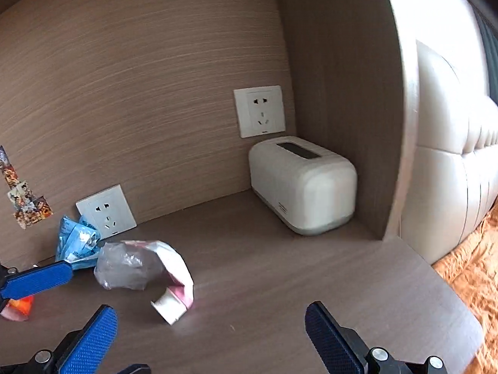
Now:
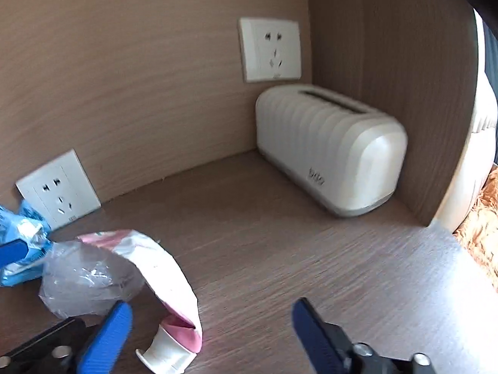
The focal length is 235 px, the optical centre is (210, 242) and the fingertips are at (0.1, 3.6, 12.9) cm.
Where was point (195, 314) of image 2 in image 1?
[189, 284]
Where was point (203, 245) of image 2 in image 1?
[205, 251]
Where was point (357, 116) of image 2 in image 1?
[311, 159]
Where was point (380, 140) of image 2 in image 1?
[323, 176]
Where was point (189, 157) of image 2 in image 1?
[201, 194]
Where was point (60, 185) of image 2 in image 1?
[108, 208]
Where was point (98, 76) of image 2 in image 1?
[137, 134]
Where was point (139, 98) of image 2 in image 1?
[166, 152]
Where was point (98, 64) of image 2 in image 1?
[137, 126]
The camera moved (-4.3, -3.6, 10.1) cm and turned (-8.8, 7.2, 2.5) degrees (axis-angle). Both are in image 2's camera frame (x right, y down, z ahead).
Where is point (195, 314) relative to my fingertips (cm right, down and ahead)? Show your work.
Match in image 1: (189, 284)
Lens distortion: small
Corrected for the turn = (189, 284) rotated by (8.8, -7.2, -2.5) degrees = (160, 249)
Parallax in y = 249 − 314 = -65 px
Pixels from centre = 249 − 242 = 7 px
Depth = (focal length × move down − pixels from centre × move ahead) ÷ parallax = (235 × (-3.6) − 7 × 10.1) ÷ (-65) = (-846 − 70.7) ÷ (-65) = -916.7 ÷ (-65) = 14.1 cm
Right of the camera ≈ -1.0 cm
Down from the camera ≈ 4.5 cm
From the fingertips = (right, down, depth) − fingertips = (-1.0, 4.5, 14.1) − (0.1, 3.6, 12.9) = (-1.1, 0.9, 1.2) cm
Between the fingers? maybe
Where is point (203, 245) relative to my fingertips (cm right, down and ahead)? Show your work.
Match in image 1: (205, 251)
Lens distortion: small
Corrected for the turn = (205, 251) rotated by (8.8, -7.2, -2.5) degrees = (175, 216)
Parallax in y = 216 − 245 = -29 px
Pixels from centre = 216 − 242 = -26 px
Depth = (focal length × move down − pixels from centre × move ahead) ÷ parallax = (235 × (-3.6) − (-26) × 10.1) ÷ (-29) = (-846 − (-262.6)) ÷ (-29) = -583.4 ÷ (-29) = 20.1 cm
Right of the camera = (x − centre x) × depth ÷ focal length = (203 − 210) × 20.1 ÷ 235 = -0.6 cm
Down from the camera = (y − centre y) × depth ÷ focal length = (245 − 242) × 20.1 ÷ 235 = 0.3 cm
From the fingertips = (right, down, depth) − fingertips = (-0.6, 0.3, 20.1) − (0.1, 3.6, 12.9) = (-0.7, -3.3, 7.2) cm
Between the fingers? no
